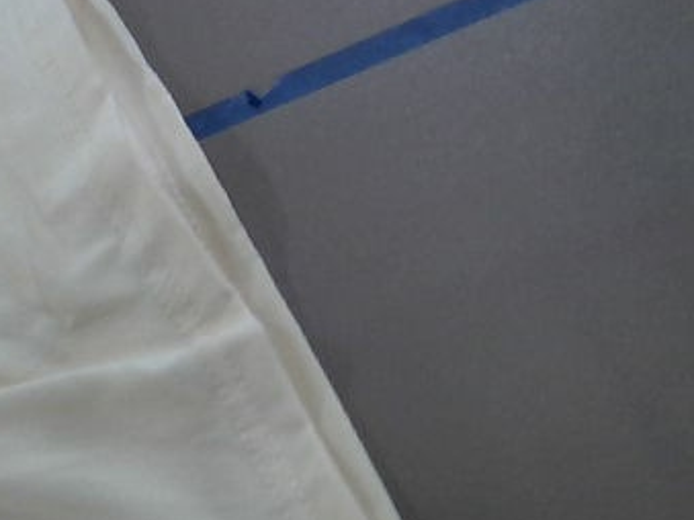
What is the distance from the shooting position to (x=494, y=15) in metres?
0.294

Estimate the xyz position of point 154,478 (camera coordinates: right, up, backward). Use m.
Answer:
(-0.053, -0.060, -0.256)

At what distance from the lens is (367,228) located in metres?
0.278

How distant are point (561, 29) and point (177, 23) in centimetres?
12.1

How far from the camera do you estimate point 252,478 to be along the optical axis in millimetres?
254

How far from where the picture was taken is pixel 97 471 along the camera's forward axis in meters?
0.256

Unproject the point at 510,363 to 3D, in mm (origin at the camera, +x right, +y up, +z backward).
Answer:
(43, -28, -258)

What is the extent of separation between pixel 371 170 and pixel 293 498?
0.098 m

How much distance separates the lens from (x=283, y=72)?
0.985 feet

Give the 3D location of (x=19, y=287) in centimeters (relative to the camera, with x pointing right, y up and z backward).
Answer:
(-9.9, -0.8, -27.9)

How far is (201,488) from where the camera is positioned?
25.4cm

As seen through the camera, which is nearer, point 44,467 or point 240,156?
point 44,467

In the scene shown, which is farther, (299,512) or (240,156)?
(240,156)

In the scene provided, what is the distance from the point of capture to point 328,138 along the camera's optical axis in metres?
0.290

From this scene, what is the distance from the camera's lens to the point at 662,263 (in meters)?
0.261

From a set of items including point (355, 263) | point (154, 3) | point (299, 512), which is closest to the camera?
point (299, 512)

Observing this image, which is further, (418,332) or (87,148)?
(87,148)

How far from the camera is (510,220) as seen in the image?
272 mm

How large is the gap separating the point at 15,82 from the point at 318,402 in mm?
146

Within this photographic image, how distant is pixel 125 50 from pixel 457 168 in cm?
11.1

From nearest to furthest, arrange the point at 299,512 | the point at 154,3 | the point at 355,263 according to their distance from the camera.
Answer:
the point at 299,512
the point at 355,263
the point at 154,3

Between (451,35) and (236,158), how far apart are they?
7.4 centimetres

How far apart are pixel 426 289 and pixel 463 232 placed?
0.064ft
